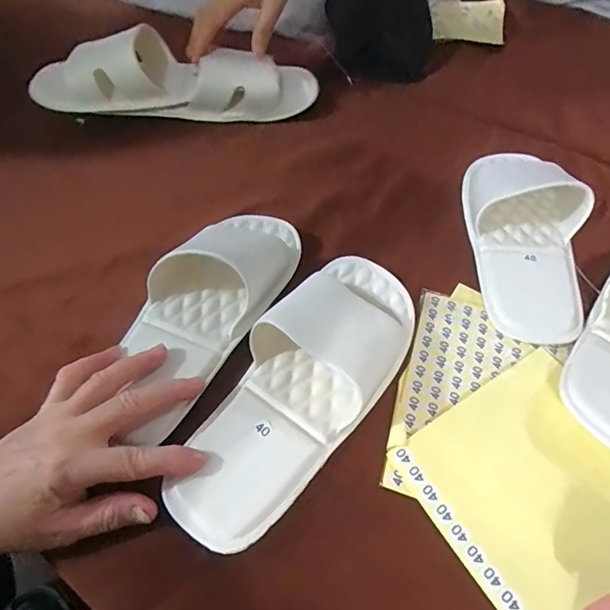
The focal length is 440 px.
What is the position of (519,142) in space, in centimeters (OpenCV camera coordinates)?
(25.4, -19.3, 51.7)

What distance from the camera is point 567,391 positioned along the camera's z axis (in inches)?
11.96

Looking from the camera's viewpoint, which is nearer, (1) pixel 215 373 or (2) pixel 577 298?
(1) pixel 215 373

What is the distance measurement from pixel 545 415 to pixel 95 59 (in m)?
0.530

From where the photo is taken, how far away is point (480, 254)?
15.70 inches

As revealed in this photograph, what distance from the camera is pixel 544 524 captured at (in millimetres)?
275

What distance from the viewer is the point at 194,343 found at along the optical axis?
33.4cm

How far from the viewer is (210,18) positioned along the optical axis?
46.7 cm

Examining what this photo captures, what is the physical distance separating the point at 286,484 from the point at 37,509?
143 millimetres

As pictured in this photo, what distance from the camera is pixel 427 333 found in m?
0.356

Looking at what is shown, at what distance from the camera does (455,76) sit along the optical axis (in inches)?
22.79

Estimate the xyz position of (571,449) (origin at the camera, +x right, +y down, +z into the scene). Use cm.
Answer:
(18.2, 9.9, 29.8)

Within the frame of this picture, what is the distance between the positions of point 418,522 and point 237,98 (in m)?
0.455

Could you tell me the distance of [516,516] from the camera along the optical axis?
0.279 meters

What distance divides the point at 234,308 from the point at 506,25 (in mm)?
630

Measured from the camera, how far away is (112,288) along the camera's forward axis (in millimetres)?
417

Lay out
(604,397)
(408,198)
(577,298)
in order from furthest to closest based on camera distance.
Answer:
(408,198) → (577,298) → (604,397)

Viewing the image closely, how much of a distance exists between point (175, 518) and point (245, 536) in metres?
0.044

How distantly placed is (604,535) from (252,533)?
0.217 meters

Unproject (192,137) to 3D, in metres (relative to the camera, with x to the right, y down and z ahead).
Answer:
(-0.128, -0.190, 0.496)

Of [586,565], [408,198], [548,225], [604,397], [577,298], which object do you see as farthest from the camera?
[408,198]

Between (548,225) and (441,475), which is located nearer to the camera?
(441,475)

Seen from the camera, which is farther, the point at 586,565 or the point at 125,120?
the point at 125,120
